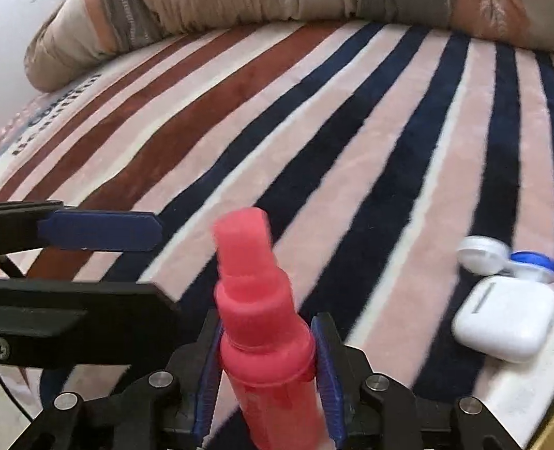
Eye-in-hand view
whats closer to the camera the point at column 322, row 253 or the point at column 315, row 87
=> point at column 322, row 253
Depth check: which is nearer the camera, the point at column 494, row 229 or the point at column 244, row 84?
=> point at column 494, row 229
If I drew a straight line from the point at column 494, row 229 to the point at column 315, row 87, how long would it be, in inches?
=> 9.0
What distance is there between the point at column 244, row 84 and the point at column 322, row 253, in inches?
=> 10.0
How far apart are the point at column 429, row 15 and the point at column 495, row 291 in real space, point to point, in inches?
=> 17.2
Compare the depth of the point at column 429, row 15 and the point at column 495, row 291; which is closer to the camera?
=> point at column 495, row 291
